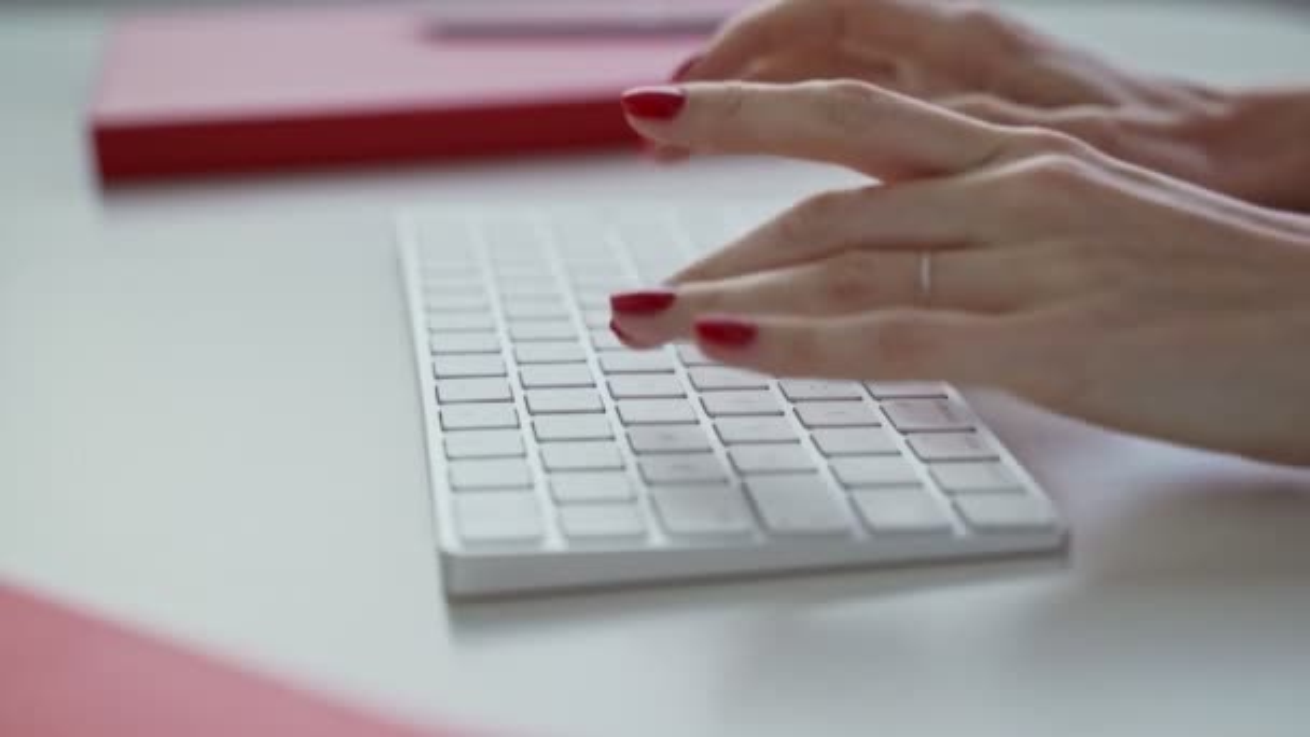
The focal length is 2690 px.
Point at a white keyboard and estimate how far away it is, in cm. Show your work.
Position in the image: (664, 423)
Edge pixels: (419, 345), (1058, 546)
Span in the image = √((1058 − 419)² + (546 − 345)²) = 670 px
Physical span ≈ 13.8 cm
Distance = focal length × physical span / span in the image = 2690 × 13.8 / 670 = 55.4 cm
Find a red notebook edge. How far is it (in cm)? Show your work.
Position in the image: (350, 138)
Edge pixels: (95, 156), (625, 126)
Span in the image = √((625 − 95)² + (156 − 126)²) = 531 px
Physical span ≈ 16.4 cm
Distance = focal length × physical span / span in the image = 2690 × 16.4 / 531 = 83.1 cm
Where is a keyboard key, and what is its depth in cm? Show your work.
Position in the image: (798, 505)
Edge pixels: (746, 490), (849, 524)
Span in the image = √((849 − 746)² + (524 − 490)²) = 108 px
Physical span ≈ 2.1 cm
Distance = focal length × physical span / span in the image = 2690 × 2.1 / 108 = 52.3 cm
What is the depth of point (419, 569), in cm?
52.5
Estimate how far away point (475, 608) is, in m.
0.509
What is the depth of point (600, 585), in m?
0.513
